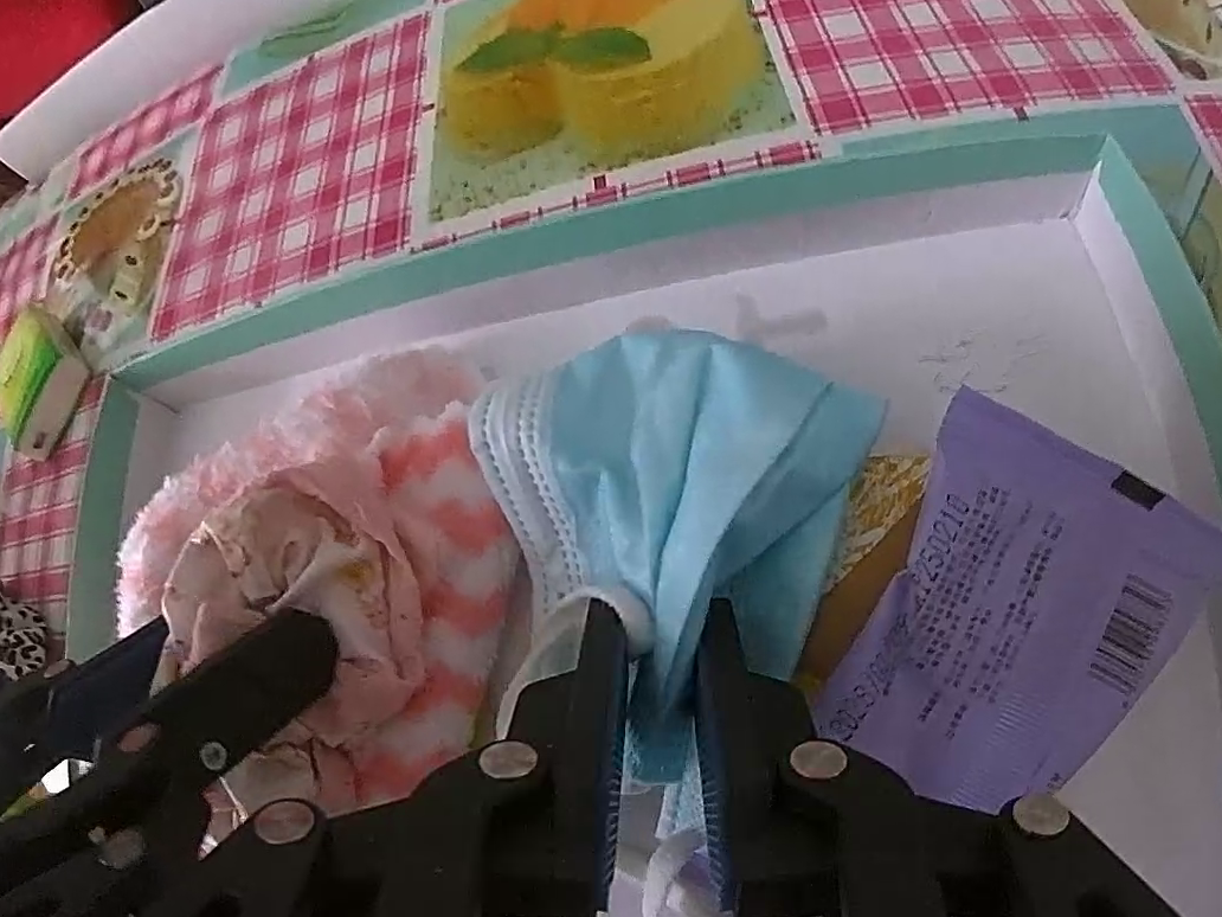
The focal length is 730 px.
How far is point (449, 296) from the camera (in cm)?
17.2
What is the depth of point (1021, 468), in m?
0.105
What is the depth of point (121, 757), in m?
0.079
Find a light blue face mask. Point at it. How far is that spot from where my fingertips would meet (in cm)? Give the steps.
Where the fingertips would meet: pixel (651, 628), depth ~ 12.9 cm
Light blue face mask: pixel (668, 472), depth ~ 11.9 cm
Ahead = object depth - fingertip depth = 11.9 - 12.9 = -1.0 cm
Right of the fingertips ~ 0.3 cm
Down from the fingertips ~ -2.9 cm
Total distance = sqrt(ahead**2 + right**2 + down**2) = sqrt((-1.0)**2 + 0.3**2 + (-2.9)**2) = 3.1 cm
